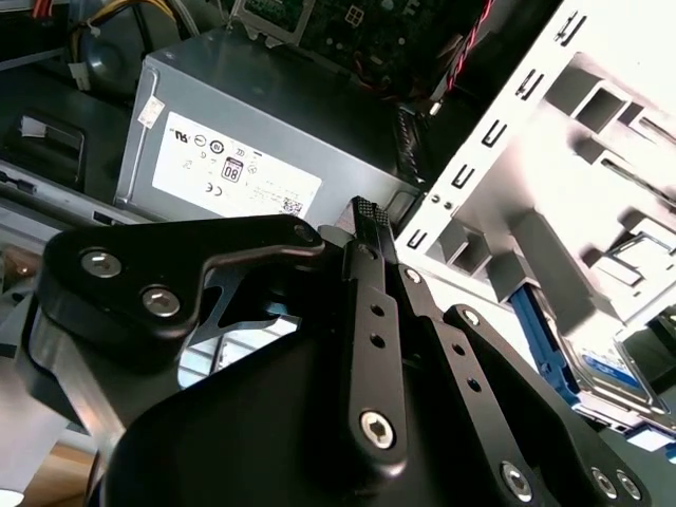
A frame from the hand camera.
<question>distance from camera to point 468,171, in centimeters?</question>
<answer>Roughly 18.3 cm</answer>
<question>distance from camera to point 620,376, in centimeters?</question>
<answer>Roughly 32.7 cm</answer>
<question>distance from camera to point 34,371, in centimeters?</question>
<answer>Roughly 8.0 cm</answer>
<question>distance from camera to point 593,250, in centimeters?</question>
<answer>Roughly 39.5 cm</answer>
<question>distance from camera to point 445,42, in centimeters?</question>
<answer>Roughly 23.0 cm</answer>
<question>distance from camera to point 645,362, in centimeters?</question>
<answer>Roughly 164.8 cm</answer>
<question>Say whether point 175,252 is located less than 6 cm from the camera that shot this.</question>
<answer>Nope</answer>
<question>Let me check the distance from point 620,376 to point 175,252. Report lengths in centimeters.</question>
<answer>Roughly 36.6 cm</answer>
